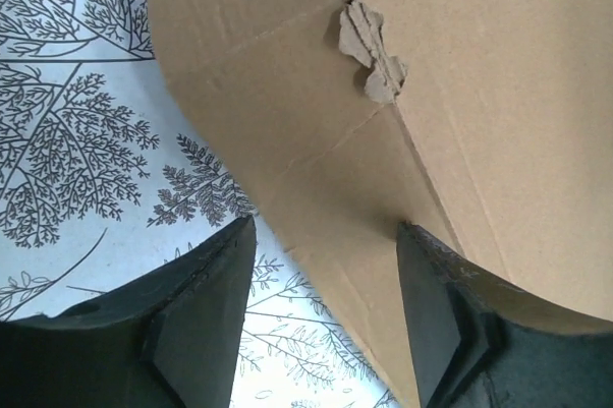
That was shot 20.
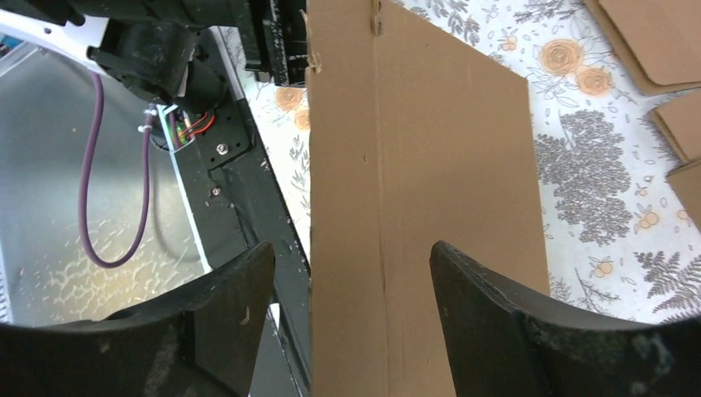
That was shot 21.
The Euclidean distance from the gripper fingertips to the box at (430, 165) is 82 millimetres.
